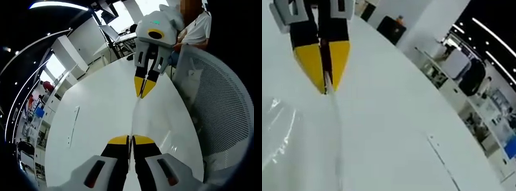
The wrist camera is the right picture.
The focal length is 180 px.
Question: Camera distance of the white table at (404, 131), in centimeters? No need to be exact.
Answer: 49 centimeters

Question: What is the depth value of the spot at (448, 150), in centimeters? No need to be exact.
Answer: 60 centimeters

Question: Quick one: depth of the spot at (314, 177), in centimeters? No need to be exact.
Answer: 22 centimeters

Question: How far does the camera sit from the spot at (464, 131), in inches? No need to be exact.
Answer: 37 inches

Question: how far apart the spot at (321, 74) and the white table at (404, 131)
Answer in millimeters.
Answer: 374 millimeters

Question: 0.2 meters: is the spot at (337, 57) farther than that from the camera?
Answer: no

